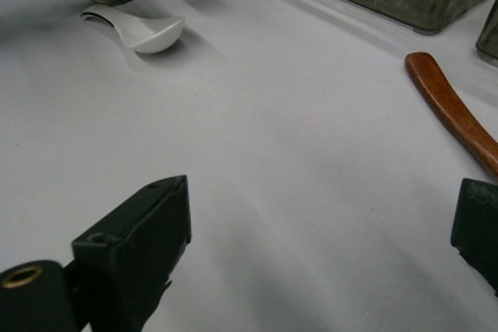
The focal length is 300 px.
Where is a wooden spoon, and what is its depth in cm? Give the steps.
Location: (466, 125)
Endpoints: (468, 150), (489, 132)
Apparent span = √((489 - 468)² + (150 - 132)²) = 28 px
Physical span ≈ 1.3 cm
Depth = focal length · physical span / apparent span = 300 · 1.3 / 28 = 13.9 cm
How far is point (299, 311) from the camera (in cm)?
10.8
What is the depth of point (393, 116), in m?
0.157
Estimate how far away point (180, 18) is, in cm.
20.9
